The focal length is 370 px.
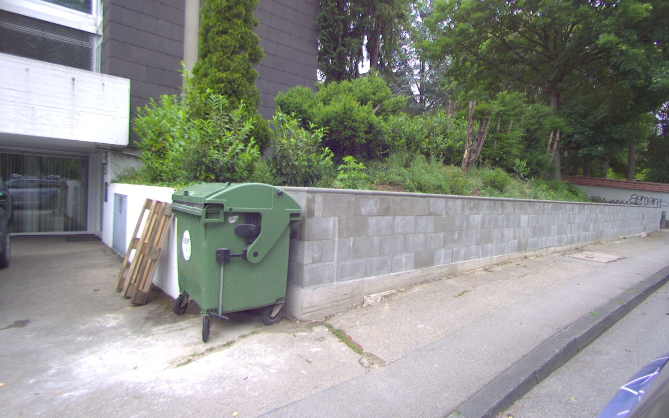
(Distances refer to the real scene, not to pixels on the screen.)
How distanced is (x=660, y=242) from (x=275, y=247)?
1383cm

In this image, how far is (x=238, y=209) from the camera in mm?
3434

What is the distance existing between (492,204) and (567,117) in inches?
583

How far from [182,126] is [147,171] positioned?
132 inches

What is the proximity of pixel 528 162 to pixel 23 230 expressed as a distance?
1561 cm

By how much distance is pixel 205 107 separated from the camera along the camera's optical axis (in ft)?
17.8

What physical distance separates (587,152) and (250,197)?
21095 mm

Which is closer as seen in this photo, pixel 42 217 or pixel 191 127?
pixel 191 127

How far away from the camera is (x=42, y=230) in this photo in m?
9.24

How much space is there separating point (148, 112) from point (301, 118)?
10.7 ft

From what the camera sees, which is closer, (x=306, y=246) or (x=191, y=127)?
(x=306, y=246)

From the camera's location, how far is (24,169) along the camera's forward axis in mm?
8877

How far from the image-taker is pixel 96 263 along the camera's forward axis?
6296 mm

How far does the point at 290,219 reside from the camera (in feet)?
12.3

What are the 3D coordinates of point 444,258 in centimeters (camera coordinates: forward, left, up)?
(585, -173, -74)

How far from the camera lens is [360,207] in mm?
4574

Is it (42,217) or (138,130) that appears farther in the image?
(42,217)

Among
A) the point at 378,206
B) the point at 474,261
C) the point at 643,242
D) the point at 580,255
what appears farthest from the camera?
the point at 643,242

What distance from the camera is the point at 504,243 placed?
23.6 ft

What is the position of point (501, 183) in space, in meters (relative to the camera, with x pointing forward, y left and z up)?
(10.07, -4.53, 0.66)

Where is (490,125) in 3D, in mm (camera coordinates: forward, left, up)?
(12743, -5376, 2756)

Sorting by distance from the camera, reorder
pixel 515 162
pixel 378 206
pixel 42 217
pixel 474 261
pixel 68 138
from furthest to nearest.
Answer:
1. pixel 515 162
2. pixel 42 217
3. pixel 68 138
4. pixel 474 261
5. pixel 378 206

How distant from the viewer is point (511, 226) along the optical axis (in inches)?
288
